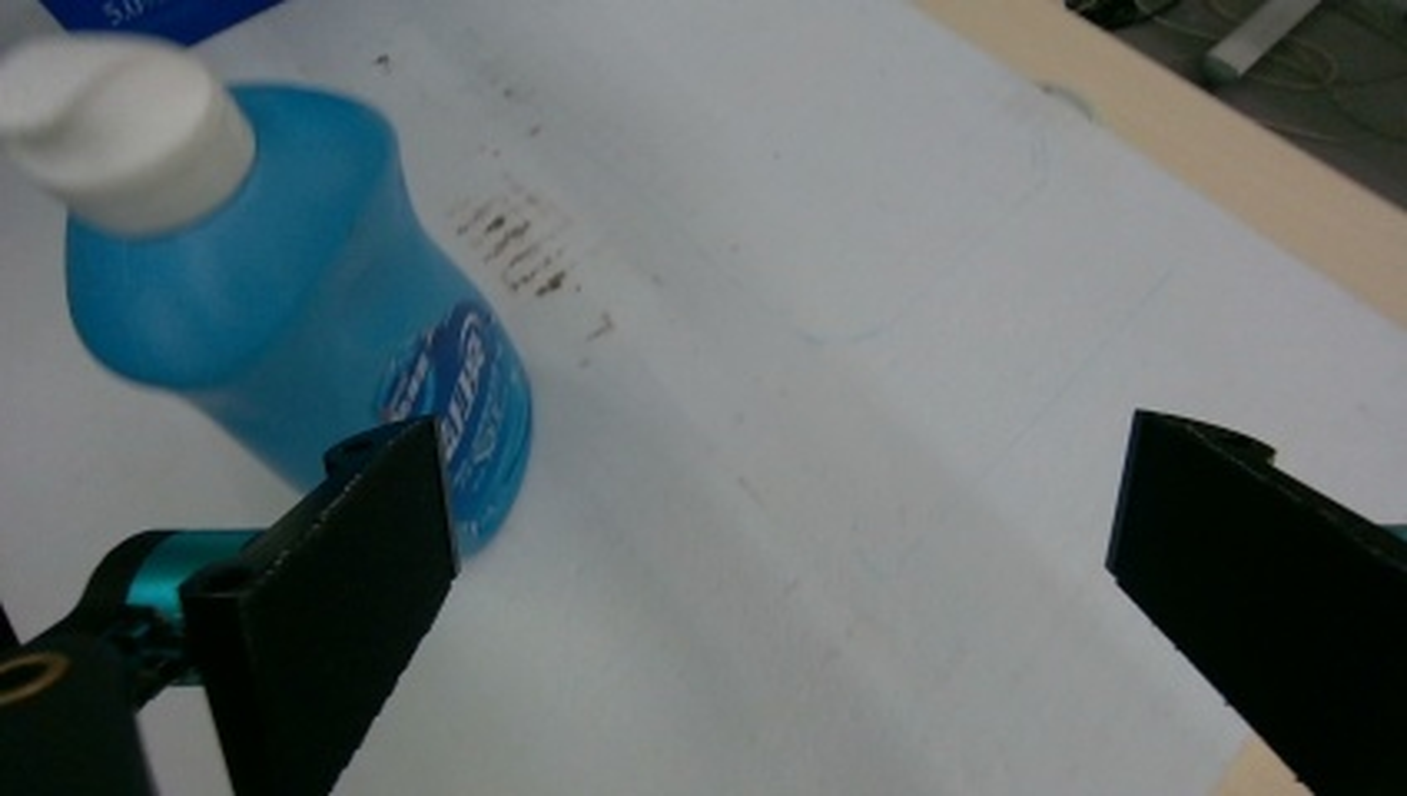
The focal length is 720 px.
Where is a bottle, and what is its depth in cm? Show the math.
Location: (270, 296)
Edge pixels: (186, 397), (367, 107)
Apparent span = sqrt((367 - 186)^2 + (397 - 107)^2) = 342 px
True span ≈ 8.0 cm
Distance from the camera = focal length * true span / apparent span = 720 * 8.0 / 342 = 16.8 cm
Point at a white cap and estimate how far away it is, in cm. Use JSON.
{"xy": [124, 124], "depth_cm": 13.6}
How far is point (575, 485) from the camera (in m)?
0.290
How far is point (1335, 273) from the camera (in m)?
0.333
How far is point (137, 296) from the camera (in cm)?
15.1
